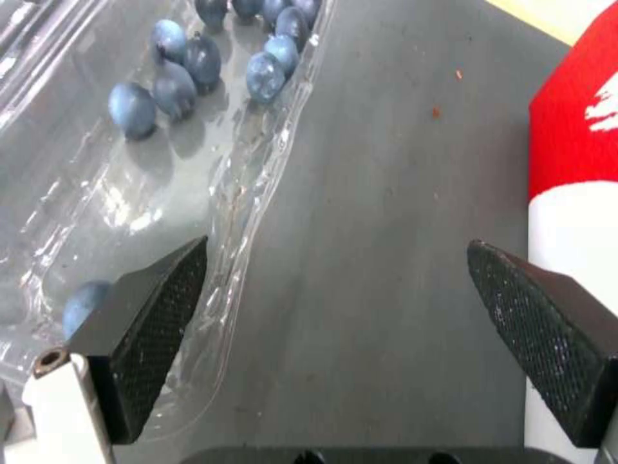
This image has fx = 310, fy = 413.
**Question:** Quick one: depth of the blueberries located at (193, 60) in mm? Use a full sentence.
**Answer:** The distance between the lens and the blueberries located at (193, 60) is 162 mm.

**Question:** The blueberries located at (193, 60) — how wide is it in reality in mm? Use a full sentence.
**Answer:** To grasp the blueberries located at (193, 60), the gripper must open about 18 mm.

